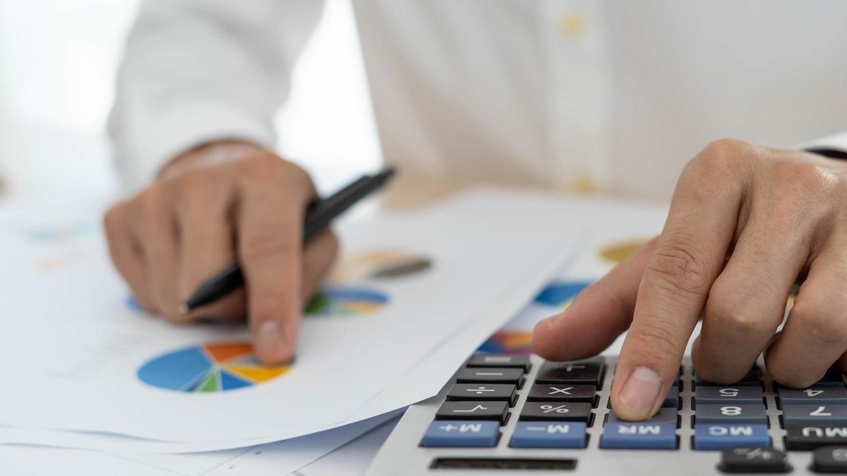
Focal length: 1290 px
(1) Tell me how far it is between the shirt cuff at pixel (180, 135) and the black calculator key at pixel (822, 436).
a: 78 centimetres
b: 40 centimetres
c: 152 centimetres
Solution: b: 40 centimetres
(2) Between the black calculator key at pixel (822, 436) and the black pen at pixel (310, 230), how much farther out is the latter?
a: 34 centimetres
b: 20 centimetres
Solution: b: 20 centimetres
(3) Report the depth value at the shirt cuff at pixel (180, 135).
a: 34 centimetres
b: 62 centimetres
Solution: b: 62 centimetres
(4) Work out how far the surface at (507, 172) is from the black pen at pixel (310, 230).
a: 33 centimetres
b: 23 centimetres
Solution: a: 33 centimetres
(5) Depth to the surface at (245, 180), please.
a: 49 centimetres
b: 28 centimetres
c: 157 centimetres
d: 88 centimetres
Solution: a: 49 centimetres
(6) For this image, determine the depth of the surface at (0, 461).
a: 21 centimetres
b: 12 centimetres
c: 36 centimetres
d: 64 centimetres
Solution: c: 36 centimetres
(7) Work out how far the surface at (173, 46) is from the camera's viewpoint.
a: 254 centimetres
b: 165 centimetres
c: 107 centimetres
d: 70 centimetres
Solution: d: 70 centimetres
